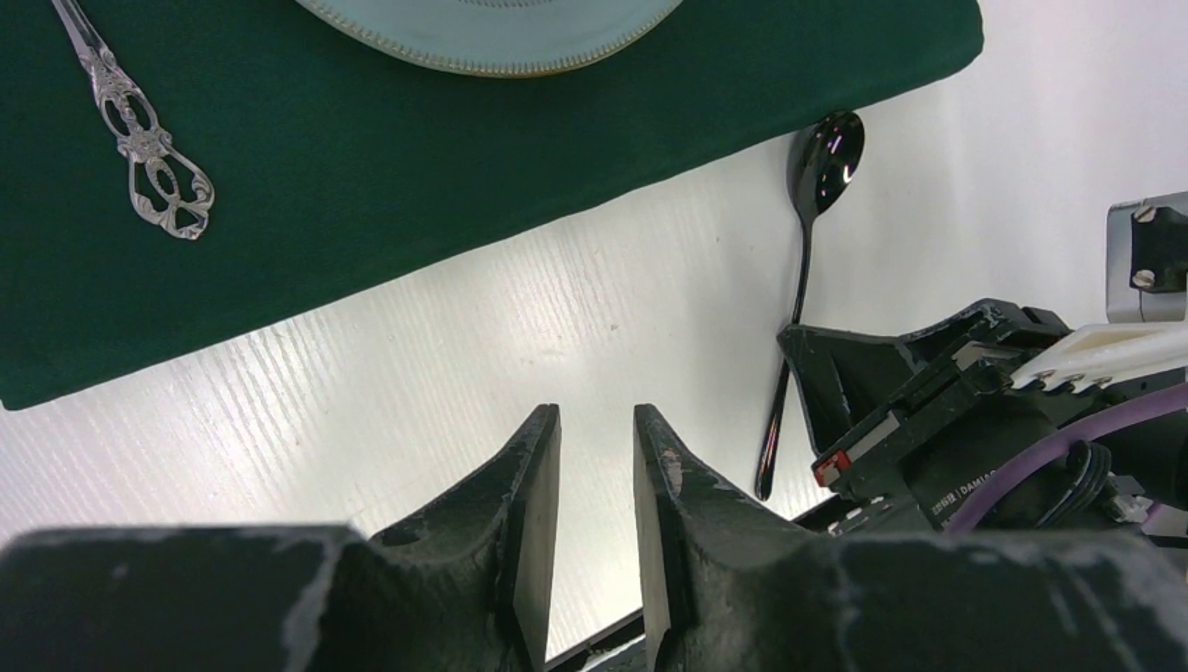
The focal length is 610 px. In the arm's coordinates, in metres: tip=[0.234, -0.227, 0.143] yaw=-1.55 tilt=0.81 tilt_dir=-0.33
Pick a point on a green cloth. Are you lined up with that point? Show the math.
Green cloth: pixel (381, 161)
Spot straight below the gripper: (496, 342)
Error right in the image ≈ -0.045 m
Error up in the image ≈ 0.075 m
Image right, in the arm's axes = (cos(yaw), sin(yaw)) = (cos(-1.55), sin(-1.55)) = (0.021, -1.000)
Image up, in the arm's axes = (-sin(yaw), cos(yaw)) = (1.000, 0.021)
Move = error right × image right + error up × image up = -0.045 × (0.021, -1.000) + 0.075 × (1.000, 0.021) = (0.074, 0.047) m
Target = tip + move = (0.234, -0.227) + (0.074, 0.047) = (0.308, -0.180) m
Distance to move = √(0.074² + 0.047²) = 0.088 m
Lined up (within 0.02 m)? 0.088 ≥ 0.02, so no
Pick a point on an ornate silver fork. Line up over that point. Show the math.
Ornate silver fork: pixel (142, 139)
Spot straight below the gripper: (496, 342)
Error right in the image ≈ -0.124 m
Error up in the image ≈ 0.080 m
Image right, in the arm's axes = (cos(yaw), sin(yaw)) = (cos(-1.55), sin(-1.55)) = (0.021, -1.000)
Image up, in the arm's axes = (-sin(yaw), cos(yaw)) = (1.000, 0.021)
Move = error right × image right + error up × image up = -0.124 × (0.021, -1.000) + 0.080 × (1.000, 0.021) = (0.077, 0.126) m
Target = tip + move = (0.234, -0.227) + (0.077, 0.126) = (0.311, -0.101) m
Distance to move = √(0.077² + 0.126²) = 0.148 m
Already lined up (within 0.02 m)? 0.148 ≥ 0.02, so no
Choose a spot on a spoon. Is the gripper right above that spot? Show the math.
Spoon: pixel (827, 147)
Spot straight below the gripper: (496, 342)
Error right in the image ≈ 0.164 m
Error up in the image ≈ 0.092 m
Image right, in the arm's axes = (cos(yaw), sin(yaw)) = (cos(-1.55), sin(-1.55)) = (0.021, -1.000)
Image up, in the arm's axes = (-sin(yaw), cos(yaw)) = (1.000, 0.021)
Move = error right × image right + error up × image up = 0.164 × (0.021, -1.000) + 0.092 × (1.000, 0.021) = (0.095, -0.162) m
Target = tip + move = (0.234, -0.227) + (0.095, -0.162) = (0.329, -0.389) m
Distance to move = √(0.095² + (-0.162)²) = 0.188 m
Lined up (within 0.02 m)? 0.188 ≥ 0.02, so no
